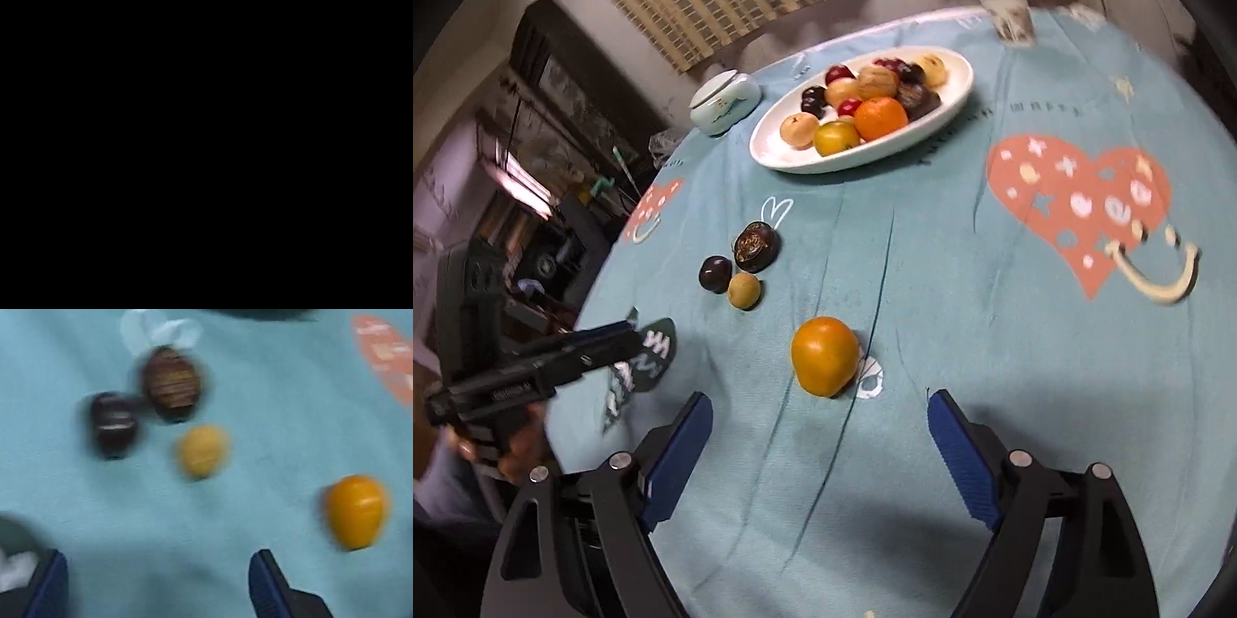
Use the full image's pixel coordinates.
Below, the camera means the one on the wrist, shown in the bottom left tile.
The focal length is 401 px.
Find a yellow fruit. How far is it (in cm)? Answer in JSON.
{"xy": [203, 450], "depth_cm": 19.4}
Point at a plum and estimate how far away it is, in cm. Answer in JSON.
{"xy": [113, 426], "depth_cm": 18.7}
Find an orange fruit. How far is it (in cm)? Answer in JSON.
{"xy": [356, 510], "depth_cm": 19.9}
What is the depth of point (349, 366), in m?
0.286
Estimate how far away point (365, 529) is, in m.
0.200
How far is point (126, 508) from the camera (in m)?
0.188
